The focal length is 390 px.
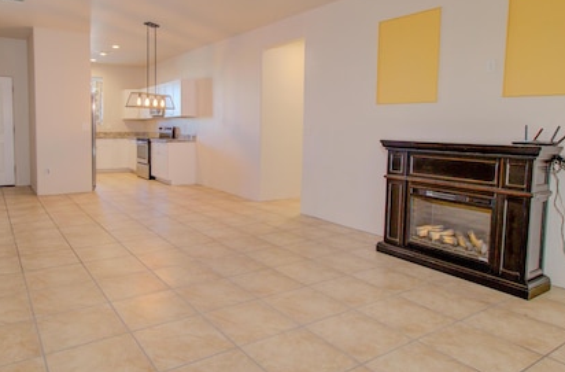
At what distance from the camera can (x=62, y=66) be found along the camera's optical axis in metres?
6.16

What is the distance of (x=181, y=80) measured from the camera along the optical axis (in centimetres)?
752

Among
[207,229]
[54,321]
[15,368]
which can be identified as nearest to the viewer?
[15,368]

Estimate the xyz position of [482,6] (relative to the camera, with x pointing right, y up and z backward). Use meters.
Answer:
(1.75, 1.61, -3.64)

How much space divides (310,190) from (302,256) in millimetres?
1755

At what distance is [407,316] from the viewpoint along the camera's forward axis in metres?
2.80

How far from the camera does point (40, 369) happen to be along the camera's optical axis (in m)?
1.92

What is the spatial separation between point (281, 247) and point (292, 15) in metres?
3.33

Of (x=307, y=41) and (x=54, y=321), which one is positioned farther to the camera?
(x=307, y=41)

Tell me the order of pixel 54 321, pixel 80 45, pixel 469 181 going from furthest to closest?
1. pixel 80 45
2. pixel 469 181
3. pixel 54 321

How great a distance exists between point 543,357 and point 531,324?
0.41m

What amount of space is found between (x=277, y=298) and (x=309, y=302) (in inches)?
8.9

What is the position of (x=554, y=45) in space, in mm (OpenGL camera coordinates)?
(2100, 1108, -3292)

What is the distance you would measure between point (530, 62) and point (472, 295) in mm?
1941

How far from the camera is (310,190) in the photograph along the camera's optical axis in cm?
553

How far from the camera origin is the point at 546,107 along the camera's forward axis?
338cm

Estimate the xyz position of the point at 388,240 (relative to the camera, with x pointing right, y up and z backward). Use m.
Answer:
(1.02, -0.53, -4.07)

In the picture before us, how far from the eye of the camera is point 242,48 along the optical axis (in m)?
6.50

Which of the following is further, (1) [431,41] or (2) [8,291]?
(1) [431,41]

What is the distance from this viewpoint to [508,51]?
3519 millimetres

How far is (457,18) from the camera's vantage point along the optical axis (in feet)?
12.5

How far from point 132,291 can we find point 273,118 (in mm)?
4045

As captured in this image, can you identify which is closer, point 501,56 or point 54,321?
point 54,321
